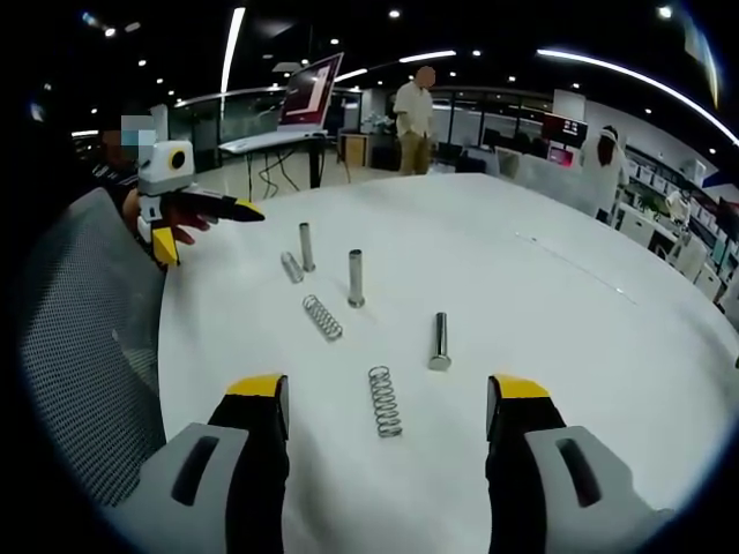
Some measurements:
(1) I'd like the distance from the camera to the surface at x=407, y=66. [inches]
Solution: around 151.2in
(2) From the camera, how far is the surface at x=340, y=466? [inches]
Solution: around 4.4in
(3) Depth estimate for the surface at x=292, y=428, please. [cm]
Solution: around 13.2cm
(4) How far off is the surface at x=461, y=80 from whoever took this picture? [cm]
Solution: around 385.0cm
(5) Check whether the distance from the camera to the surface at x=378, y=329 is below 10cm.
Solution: no
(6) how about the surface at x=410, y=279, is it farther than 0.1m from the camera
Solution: yes
